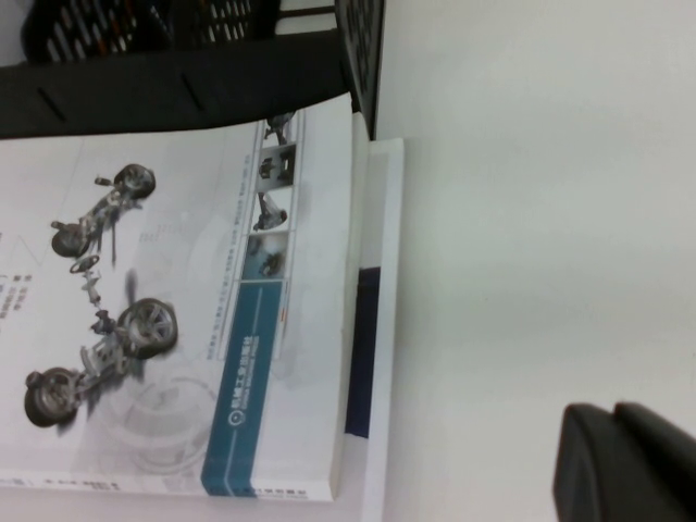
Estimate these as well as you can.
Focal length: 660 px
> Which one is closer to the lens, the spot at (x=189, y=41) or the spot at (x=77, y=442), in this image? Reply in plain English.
Of the spot at (x=189, y=41) and the spot at (x=77, y=442), the camera is closer to the spot at (x=77, y=442).
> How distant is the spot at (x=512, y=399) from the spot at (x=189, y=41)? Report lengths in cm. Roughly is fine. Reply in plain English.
In the real scene, the spot at (x=189, y=41) and the spot at (x=512, y=399) are separated by 24 centimeters, point to point.
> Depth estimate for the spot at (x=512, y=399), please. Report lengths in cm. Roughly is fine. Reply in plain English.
The spot at (x=512, y=399) has a depth from the camera of 30 centimeters.
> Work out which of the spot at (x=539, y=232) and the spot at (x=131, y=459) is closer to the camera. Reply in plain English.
The spot at (x=539, y=232) and the spot at (x=131, y=459) differ in depth, and the closer of them is the spot at (x=131, y=459).
